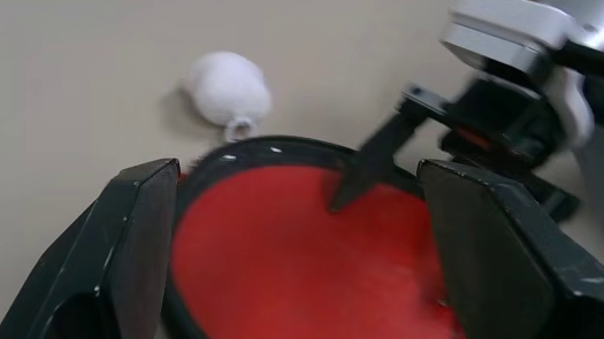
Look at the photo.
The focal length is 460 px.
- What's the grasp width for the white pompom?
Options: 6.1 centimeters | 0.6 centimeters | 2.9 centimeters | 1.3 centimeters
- 6.1 centimeters
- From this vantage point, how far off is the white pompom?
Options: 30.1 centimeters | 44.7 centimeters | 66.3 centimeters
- 30.1 centimeters
